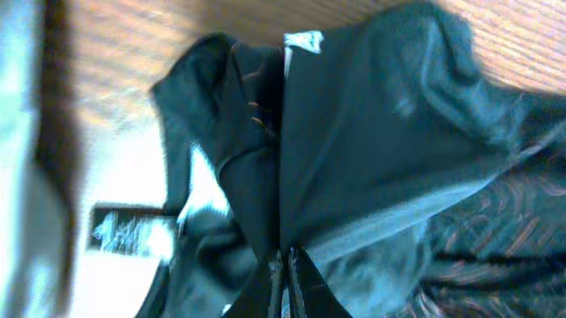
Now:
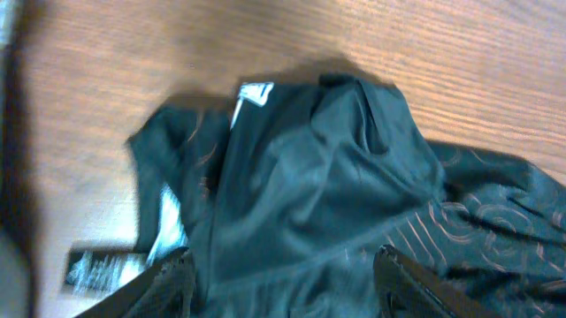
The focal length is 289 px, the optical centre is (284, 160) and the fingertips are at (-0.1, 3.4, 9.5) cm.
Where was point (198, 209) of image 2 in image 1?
[245, 168]
